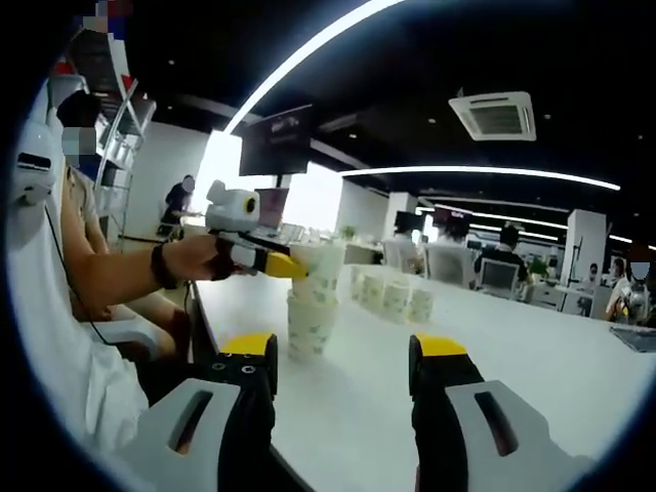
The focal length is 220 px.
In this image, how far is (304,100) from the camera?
307.3 centimetres

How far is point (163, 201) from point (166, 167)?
752 mm

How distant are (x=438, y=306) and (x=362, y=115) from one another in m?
3.44

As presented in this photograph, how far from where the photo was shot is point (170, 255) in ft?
0.84

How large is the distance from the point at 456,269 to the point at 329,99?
3.04 meters

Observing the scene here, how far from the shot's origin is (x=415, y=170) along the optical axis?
14.258ft

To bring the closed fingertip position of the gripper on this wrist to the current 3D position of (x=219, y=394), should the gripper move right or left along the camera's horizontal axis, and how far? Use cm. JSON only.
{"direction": "left", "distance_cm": 5.2}

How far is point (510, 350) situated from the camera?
0.32 meters

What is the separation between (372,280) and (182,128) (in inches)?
212.53

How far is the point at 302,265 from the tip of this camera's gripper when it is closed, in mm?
130

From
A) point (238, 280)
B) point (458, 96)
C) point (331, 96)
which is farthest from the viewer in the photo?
point (331, 96)

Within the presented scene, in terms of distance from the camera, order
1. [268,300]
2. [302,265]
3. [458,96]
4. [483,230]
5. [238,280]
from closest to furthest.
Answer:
[302,265] < [268,300] < [238,280] < [458,96] < [483,230]

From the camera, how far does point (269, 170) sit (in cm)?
108.6

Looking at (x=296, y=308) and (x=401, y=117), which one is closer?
(x=296, y=308)

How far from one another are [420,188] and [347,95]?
147.23 inches

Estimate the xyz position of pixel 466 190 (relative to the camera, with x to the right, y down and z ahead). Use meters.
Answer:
(3.318, -1.270, 4.935)

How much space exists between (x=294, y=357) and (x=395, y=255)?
214.8cm

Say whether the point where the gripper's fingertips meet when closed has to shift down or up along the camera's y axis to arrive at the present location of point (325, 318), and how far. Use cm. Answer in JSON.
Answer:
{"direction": "down", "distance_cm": 4.6}

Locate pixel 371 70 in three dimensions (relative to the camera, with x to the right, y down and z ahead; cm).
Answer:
(38.4, -207.7, 207.7)

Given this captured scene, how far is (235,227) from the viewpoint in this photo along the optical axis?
0.28 metres

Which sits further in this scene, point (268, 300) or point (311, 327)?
point (268, 300)

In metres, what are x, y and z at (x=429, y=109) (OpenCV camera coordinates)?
(1.263, -1.826, 2.493)

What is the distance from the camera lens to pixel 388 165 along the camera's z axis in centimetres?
500.3

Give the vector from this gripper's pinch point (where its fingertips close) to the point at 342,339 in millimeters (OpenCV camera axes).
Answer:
(-7, 123, 227)

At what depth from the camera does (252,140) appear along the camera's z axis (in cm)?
114.7

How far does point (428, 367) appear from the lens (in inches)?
3.01
